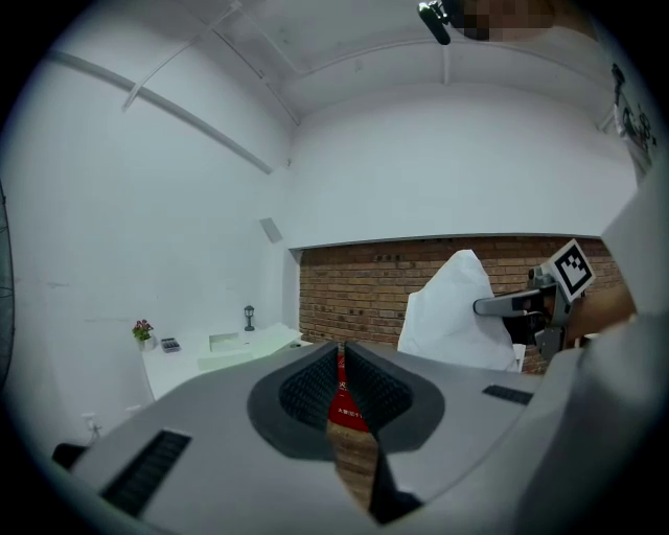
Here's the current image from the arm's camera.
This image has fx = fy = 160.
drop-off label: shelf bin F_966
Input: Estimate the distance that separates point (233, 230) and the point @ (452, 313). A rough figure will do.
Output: Around 1.30 m.
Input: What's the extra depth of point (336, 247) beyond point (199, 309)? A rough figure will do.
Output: Around 0.57 m.
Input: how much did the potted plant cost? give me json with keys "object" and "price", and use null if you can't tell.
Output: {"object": "potted plant", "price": null}
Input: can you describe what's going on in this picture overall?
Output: it's a wide fisheye view from a gripper, with its dark ridged fingers in front and something red with white lettering showing between them. behind it there's a room with a white table holding a potted plant and a small dark lantern-like item, plus a big white draped shape. another mechanical arm with a black-and-white square marker is on the right.
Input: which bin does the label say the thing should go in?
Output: it should go in shelf bin F_966.
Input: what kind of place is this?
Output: it's an indoor room with plain white walls and a strip of brick along the lower part of the back wall.
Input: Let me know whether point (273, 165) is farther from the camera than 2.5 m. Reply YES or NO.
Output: NO.
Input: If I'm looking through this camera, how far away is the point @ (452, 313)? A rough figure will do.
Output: Around 0.22 m.
